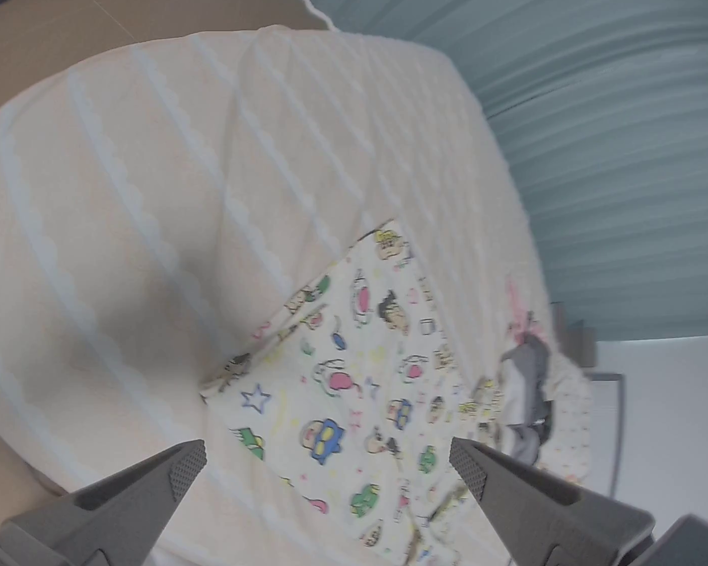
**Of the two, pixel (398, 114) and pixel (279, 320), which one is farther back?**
That's pixel (398, 114).

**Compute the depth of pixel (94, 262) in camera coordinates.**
Its depth is about 0.134 m.

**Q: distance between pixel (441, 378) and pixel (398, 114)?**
Best guess: 0.476 m.

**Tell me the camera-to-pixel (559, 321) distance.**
1.573 m from the camera.

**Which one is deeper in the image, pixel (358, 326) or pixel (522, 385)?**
Looks like pixel (522, 385).

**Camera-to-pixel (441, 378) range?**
Depth: 0.395 m.

